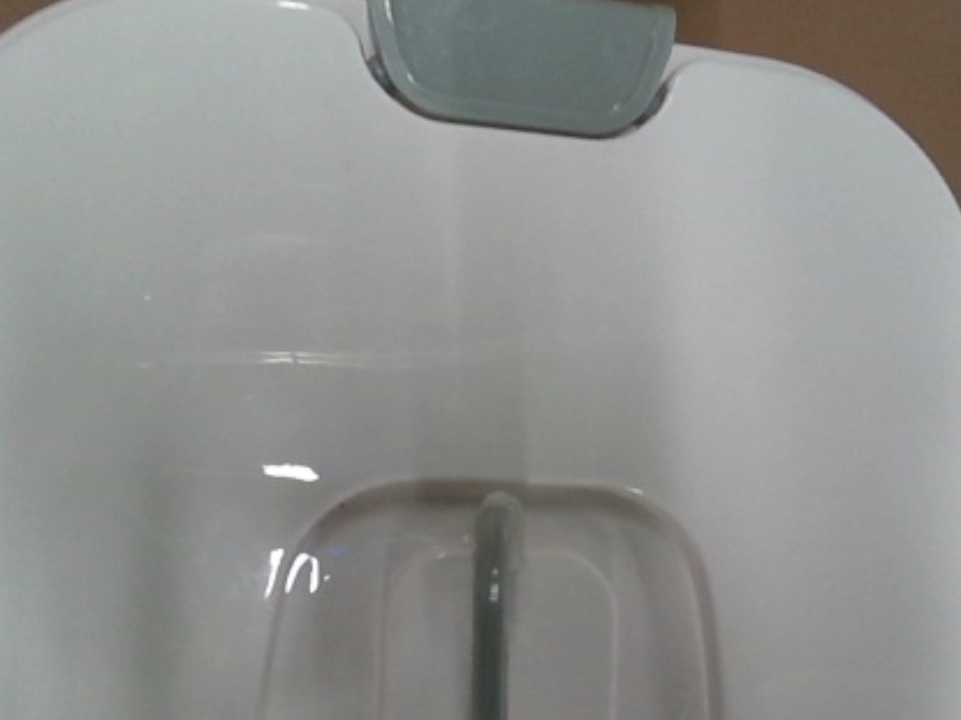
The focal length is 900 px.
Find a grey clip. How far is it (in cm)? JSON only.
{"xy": [478, 54], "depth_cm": 18.3}
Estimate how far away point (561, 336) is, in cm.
19.9
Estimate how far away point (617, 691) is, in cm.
20.6
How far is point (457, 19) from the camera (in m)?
0.180
